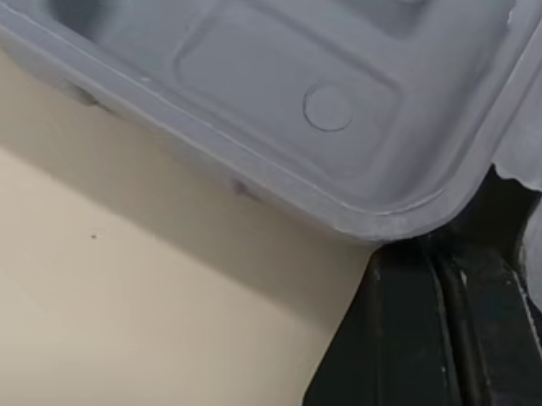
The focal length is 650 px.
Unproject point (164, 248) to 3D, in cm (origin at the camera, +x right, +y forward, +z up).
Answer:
(-1.6, 10.3, -0.7)

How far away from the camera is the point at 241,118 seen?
0.331 ft

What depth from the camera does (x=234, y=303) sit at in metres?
0.10

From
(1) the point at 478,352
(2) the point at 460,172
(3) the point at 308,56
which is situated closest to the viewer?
(1) the point at 478,352

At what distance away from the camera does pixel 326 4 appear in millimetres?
105

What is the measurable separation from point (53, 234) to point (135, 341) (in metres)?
0.02

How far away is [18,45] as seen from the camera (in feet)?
0.31

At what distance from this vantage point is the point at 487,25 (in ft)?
0.34

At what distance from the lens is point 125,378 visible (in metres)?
0.10

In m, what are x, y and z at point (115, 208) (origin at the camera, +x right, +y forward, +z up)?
(-0.024, 0.105, -0.001)

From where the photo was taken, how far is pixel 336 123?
10.0cm

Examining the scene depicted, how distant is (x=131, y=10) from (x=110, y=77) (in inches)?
0.80

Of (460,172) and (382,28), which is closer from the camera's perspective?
(460,172)

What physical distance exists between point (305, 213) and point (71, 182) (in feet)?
0.14

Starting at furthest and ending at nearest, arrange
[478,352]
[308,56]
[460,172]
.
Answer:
[308,56] → [460,172] → [478,352]

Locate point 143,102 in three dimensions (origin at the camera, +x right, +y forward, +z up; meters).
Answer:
(-0.017, 0.091, 0.014)

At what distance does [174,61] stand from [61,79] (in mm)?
17

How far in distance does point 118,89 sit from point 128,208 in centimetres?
2.1

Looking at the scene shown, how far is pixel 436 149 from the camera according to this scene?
0.306ft

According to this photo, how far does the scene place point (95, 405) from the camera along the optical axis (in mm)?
99

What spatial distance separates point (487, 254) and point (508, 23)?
0.04 metres

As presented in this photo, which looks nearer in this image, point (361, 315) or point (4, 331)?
point (361, 315)
